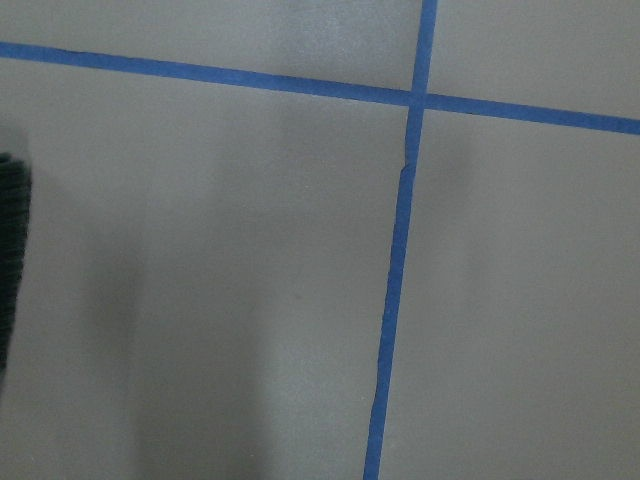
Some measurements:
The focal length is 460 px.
Q: Point [186, 84] — depth, in centimetres?
A: 30.0 centimeters
Q: Give the depth of point [487, 63] relative to the camera. Report lengths in centimetres.
A: 30.4 centimeters
Q: Looking at this photo, what's the depth of point [513, 390], in centimetres?
A: 31.2 centimeters
Q: Please report the distance between the lens and point [259, 391]. Report lengths in centimetres.
A: 30.9 centimeters
